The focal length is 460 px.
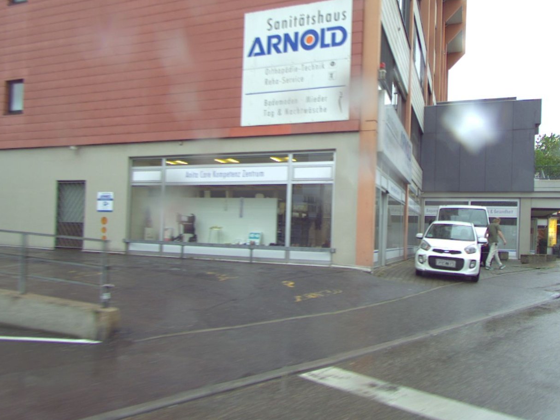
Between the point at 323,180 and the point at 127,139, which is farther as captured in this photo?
the point at 127,139

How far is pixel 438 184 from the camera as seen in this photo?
965 inches

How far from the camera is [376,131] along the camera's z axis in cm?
1132

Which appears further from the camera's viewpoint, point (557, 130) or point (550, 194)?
point (557, 130)

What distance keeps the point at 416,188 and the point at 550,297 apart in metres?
12.3

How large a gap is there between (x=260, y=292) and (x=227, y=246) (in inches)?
161

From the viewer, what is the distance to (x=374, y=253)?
11.4 meters

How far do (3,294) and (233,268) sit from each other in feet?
16.4

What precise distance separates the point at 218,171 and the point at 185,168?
108cm

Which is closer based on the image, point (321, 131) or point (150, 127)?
point (321, 131)

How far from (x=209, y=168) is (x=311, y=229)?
4804 millimetres

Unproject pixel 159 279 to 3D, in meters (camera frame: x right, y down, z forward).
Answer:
(-2.39, 1.33, 9.06)

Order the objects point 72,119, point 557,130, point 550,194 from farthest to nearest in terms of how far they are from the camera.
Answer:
1. point 557,130
2. point 550,194
3. point 72,119

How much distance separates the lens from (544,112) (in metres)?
22.7

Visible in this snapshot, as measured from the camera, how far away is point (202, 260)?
12.4 meters

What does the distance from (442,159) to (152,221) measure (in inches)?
644

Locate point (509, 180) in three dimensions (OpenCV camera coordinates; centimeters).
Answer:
(1171, -143, 2323)

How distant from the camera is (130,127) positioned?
14.0m

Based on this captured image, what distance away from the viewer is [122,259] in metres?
12.2

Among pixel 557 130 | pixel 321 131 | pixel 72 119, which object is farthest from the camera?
pixel 557 130

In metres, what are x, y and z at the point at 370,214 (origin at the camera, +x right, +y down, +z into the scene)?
(2.22, 0.11, 11.21)

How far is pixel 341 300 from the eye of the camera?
8.43 meters

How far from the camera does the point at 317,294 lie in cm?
855
